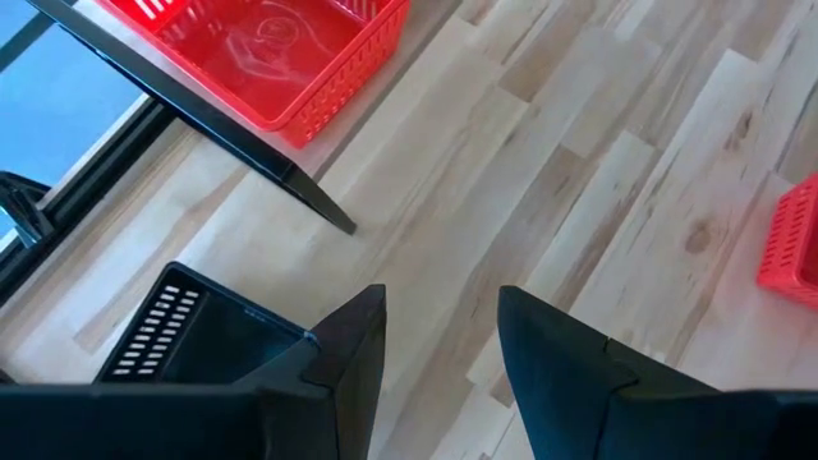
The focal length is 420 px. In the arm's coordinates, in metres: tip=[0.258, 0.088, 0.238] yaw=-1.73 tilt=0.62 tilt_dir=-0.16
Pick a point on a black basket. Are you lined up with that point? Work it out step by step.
Black basket: pixel (202, 336)
Going straight down, the gripper lands at: (425, 334)
Error right in the image ≈ -0.191 m
Error up in the image ≈ -0.002 m
Image right, in the arm's axes = (cos(yaw), sin(yaw)) = (cos(-1.73), sin(-1.73)) = (-0.159, -0.987)
Image up, in the arm's axes = (-sin(yaw), cos(yaw)) = (0.987, -0.159)
Move = error right * image right + error up * image up = -0.191 * (-0.159, -0.987) + (-0.002) * (0.987, -0.159) = (0.028, 0.189) m
New position = tip + move = (0.258, 0.088) + (0.028, 0.189) = (0.286, 0.277) m
Distance to move = sqrt(0.028^2 + 0.189^2) = 0.191 m
Lined up (within 0.02 m)? 0.191 >= 0.02, so no
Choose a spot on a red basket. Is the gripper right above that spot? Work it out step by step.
Red basket: pixel (283, 55)
Going straight down, the gripper lands at: (425, 334)
Error right in the image ≈ -0.088 m
Error up in the image ≈ 0.160 m
Image right, in the arm's axes = (cos(yaw), sin(yaw)) = (cos(-1.73), sin(-1.73)) = (-0.159, -0.987)
Image up, in the arm's axes = (-sin(yaw), cos(yaw)) = (0.987, -0.159)
Move = error right * image right + error up * image up = -0.088 * (-0.159, -0.987) + 0.160 * (0.987, -0.159) = (0.172, 0.061) m
New position = tip + move = (0.258, 0.088) + (0.172, 0.061) = (0.430, 0.149) m
Distance to move = sqrt(0.172^2 + 0.061^2) = 0.182 m
Lined up (within 0.02 m)? 0.182 >= 0.02, so no
